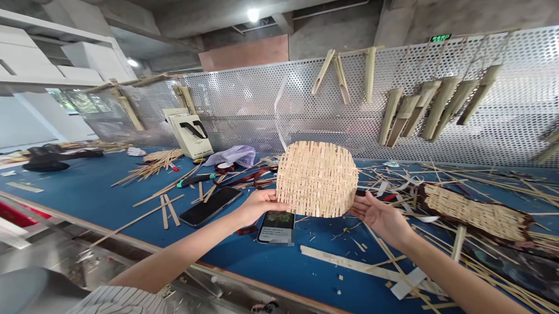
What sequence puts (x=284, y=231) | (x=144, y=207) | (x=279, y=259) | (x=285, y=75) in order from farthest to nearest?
(x=285, y=75) > (x=144, y=207) > (x=284, y=231) > (x=279, y=259)

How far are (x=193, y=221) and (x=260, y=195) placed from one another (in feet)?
0.700

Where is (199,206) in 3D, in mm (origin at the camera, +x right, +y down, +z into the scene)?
(-228, 189, 417)

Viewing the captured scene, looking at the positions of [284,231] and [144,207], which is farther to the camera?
[144,207]

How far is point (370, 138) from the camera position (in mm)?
617

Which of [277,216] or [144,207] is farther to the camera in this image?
[144,207]

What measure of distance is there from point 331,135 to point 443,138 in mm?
395

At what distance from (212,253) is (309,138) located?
0.602 metres

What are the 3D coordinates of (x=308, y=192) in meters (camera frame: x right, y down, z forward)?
(0.064, 0.103, 0.319)

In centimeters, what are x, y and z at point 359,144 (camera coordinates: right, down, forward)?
(34.9, -7.1, 64.7)

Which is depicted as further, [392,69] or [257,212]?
[392,69]

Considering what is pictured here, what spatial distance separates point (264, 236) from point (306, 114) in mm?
585

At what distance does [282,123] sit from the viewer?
0.679 metres

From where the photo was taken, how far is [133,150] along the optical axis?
969mm

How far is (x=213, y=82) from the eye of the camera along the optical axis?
0.669 m

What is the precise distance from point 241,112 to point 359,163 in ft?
2.073

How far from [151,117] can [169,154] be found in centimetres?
45.8

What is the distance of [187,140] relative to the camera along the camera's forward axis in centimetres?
72.7

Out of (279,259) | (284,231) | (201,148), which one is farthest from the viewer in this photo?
(201,148)

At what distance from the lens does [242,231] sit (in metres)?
0.328

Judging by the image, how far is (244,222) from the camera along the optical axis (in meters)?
0.284

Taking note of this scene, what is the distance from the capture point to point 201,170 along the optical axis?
659 mm

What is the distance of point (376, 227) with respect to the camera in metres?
0.285
